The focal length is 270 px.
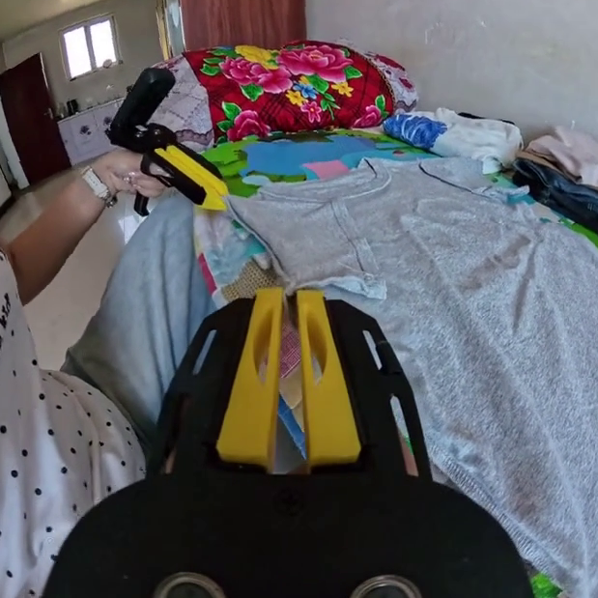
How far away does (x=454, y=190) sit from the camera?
44.6 centimetres

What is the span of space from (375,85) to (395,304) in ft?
3.271

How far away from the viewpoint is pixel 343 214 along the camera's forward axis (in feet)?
1.177

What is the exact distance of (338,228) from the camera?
332 millimetres

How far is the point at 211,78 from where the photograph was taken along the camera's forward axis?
66.4cm

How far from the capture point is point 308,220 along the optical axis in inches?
13.70

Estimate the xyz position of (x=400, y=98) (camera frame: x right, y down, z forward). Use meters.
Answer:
(0.408, -0.786, 0.862)

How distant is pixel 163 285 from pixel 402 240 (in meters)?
0.354

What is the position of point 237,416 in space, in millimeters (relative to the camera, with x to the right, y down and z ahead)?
(-16, 31, 66)

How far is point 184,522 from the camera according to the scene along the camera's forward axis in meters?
0.040

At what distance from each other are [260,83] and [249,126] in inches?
7.41

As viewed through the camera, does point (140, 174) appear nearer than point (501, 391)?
No

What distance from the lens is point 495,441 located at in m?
0.140

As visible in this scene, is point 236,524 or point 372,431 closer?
point 236,524

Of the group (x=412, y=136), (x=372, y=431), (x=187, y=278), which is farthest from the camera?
(x=412, y=136)

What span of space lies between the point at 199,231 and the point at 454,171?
0.539 m

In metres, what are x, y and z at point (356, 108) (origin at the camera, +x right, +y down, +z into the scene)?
(0.206, -0.654, 0.797)

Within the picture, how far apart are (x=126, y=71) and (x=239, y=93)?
15.285ft

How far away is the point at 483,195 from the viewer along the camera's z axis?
43.5 centimetres

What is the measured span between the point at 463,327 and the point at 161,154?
37.0 cm

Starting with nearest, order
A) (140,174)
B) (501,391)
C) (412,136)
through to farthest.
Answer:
1. (501,391)
2. (140,174)
3. (412,136)

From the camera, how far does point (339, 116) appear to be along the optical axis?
0.782m

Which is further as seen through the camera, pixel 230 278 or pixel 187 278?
pixel 187 278
